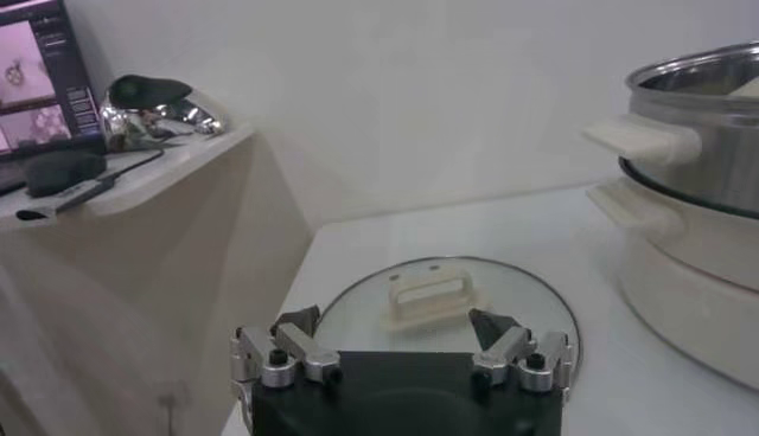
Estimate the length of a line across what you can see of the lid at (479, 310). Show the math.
Actual size ≈ 27.2 cm
Edges: (340, 296), (574, 320)
Size in pixels = √((574 - 340)² + (320 - 296)²) = 235 px
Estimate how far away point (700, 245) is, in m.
0.285
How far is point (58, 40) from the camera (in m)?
0.601
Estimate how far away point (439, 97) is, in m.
0.624
